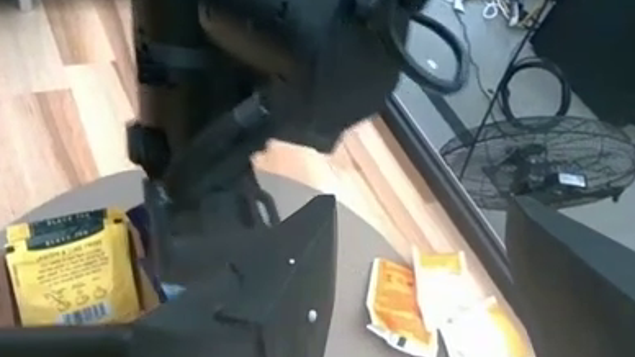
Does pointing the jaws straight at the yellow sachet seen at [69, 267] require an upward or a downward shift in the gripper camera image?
Down

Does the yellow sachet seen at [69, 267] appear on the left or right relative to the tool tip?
Left

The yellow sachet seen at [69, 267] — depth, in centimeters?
33 cm

